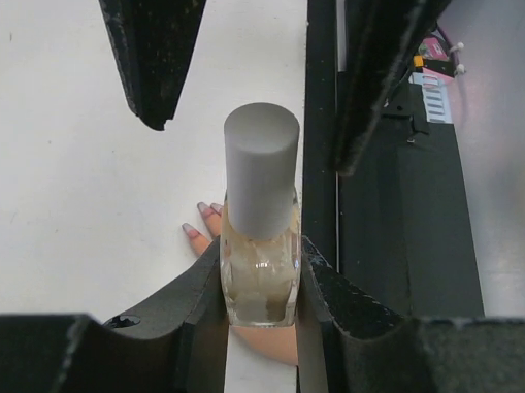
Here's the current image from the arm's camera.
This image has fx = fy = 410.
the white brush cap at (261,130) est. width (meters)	0.015
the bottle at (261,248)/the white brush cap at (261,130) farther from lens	bottle
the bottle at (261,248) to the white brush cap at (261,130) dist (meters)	0.035
